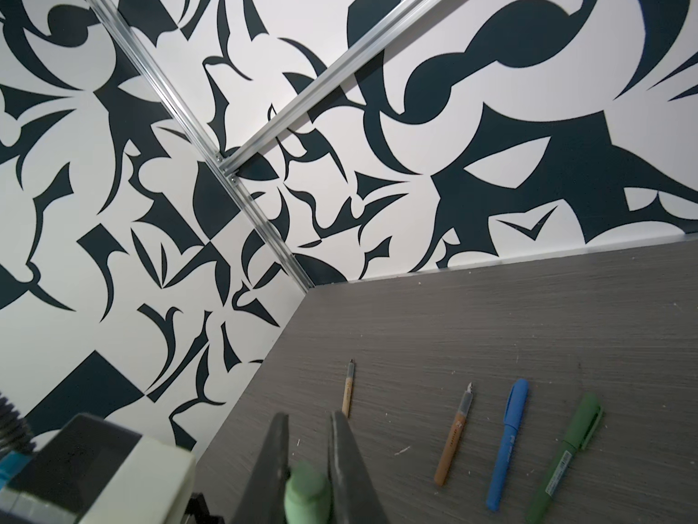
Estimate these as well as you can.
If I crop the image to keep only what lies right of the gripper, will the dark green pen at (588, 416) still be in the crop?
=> Yes
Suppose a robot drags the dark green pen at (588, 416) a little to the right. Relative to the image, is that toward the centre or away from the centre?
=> Away from the centre
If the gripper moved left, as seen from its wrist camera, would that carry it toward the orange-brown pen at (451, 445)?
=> No
